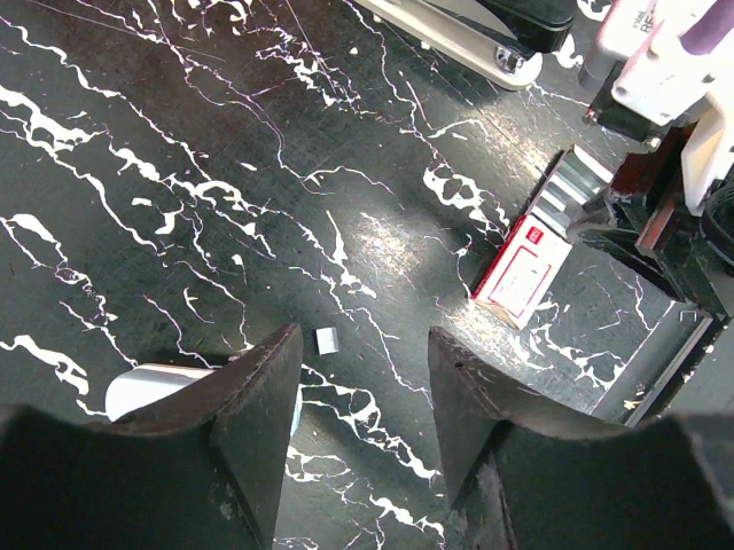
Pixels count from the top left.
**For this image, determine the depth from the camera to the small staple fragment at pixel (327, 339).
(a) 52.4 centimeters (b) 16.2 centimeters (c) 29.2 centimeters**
(c) 29.2 centimeters

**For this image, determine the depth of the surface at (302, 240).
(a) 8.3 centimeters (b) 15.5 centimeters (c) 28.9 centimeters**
(c) 28.9 centimeters

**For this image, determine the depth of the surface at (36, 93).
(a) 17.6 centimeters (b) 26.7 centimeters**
(b) 26.7 centimeters

